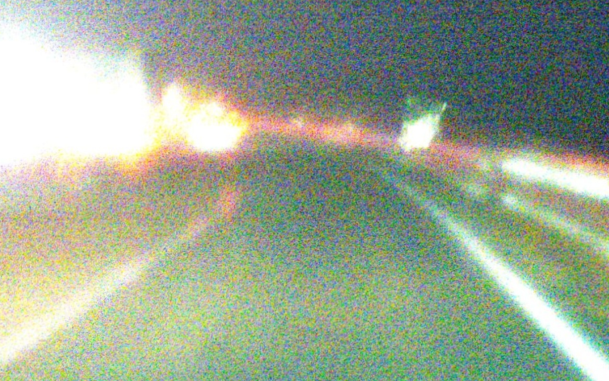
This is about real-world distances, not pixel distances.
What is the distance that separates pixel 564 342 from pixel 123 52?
63.2m

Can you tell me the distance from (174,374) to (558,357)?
121 inches

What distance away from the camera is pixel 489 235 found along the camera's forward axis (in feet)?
95.8

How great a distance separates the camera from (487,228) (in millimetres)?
31470

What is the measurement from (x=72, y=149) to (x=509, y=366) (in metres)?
65.1

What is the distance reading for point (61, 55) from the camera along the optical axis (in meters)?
78.2

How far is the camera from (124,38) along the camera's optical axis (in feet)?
257

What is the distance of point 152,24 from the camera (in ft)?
256

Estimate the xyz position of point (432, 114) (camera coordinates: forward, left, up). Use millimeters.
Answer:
(66050, -3714, 2198)

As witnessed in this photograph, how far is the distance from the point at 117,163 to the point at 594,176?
4971cm

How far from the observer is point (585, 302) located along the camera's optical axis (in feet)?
62.0

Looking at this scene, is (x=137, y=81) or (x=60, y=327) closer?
(x=60, y=327)

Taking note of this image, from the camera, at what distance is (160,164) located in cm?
7855

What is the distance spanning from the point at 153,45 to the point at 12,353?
211 feet

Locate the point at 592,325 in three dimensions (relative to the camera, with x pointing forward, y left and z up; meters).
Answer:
(16.91, -2.14, -1.00)

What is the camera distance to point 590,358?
15233 mm

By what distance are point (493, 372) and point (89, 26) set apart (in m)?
65.2

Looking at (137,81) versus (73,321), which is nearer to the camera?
(73,321)

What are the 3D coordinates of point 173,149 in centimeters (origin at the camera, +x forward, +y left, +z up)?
(7852, 452, 141)

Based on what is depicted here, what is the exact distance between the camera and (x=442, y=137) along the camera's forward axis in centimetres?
6623
